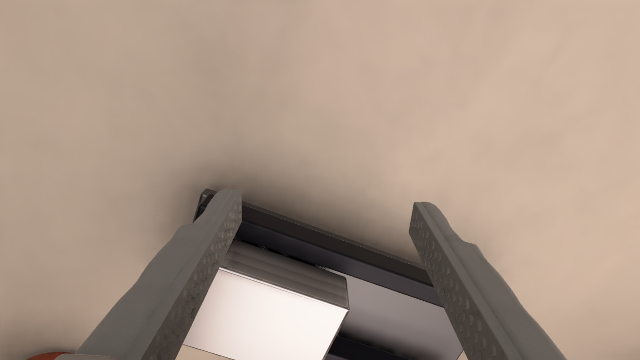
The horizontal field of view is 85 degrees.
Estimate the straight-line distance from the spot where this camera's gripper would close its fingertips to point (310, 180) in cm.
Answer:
5.0

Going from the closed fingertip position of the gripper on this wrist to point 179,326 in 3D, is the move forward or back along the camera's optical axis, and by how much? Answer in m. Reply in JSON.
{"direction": "back", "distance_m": 0.073}

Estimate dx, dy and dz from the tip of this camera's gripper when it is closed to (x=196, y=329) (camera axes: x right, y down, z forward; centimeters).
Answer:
(-6.6, 6.1, 0.9)

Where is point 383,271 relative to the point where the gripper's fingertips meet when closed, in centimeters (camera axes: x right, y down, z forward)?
(3.2, 3.6, 2.7)

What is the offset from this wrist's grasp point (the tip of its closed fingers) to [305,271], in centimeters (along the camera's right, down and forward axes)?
(-1.1, 3.4, 1.9)

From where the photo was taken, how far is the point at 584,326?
0.821ft

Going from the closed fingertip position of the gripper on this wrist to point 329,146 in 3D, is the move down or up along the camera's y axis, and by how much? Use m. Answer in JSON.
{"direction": "up", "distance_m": 0.035}

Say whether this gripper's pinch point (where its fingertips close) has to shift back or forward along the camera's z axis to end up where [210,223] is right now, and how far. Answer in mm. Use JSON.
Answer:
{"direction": "back", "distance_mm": 38}

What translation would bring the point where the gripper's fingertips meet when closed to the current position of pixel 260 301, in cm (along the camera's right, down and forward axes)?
(-3.2, 4.4, 0.3)

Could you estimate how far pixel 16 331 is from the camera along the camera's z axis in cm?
25.7

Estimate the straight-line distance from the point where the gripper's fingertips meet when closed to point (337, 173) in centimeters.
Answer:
5.0

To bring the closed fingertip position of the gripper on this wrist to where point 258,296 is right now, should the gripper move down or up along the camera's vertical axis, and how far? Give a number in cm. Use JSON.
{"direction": "down", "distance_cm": 4.1}

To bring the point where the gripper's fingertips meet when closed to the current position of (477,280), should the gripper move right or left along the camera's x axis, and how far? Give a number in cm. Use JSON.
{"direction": "right", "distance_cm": 4.5}

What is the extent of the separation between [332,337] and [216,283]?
0.065 metres

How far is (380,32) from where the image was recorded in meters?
0.186

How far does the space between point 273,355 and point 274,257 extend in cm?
5.0

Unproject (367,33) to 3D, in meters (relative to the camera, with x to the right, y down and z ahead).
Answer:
(0.025, -0.078, 0.186)

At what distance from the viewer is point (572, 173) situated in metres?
0.211

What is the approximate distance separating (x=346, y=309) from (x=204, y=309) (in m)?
0.070

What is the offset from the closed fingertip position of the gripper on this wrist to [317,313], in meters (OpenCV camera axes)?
(-0.004, 0.051, 0.005)
